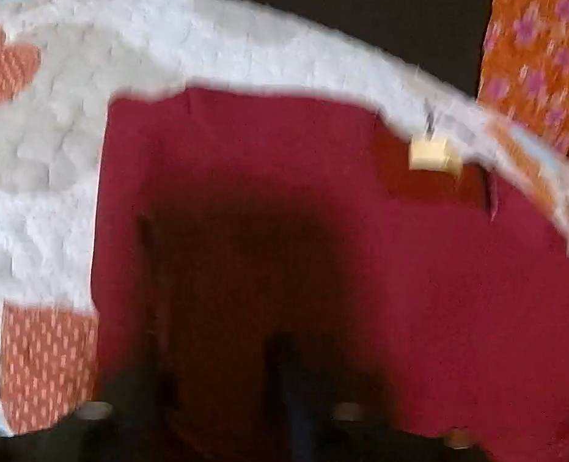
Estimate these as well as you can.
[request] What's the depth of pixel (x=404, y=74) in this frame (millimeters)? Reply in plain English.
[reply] In this image, the depth of pixel (x=404, y=74) is roughly 309 mm.
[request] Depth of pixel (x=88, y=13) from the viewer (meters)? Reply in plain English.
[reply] The depth of pixel (x=88, y=13) is 0.208 m.
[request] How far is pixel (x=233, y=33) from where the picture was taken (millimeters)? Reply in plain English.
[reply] The camera sees pixel (x=233, y=33) at a depth of 245 mm.
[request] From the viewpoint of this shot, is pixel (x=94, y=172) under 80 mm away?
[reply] Nope
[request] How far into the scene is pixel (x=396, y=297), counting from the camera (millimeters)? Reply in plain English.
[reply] Pixel (x=396, y=297) appears at a camera distance of 169 mm.
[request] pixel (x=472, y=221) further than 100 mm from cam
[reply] Yep
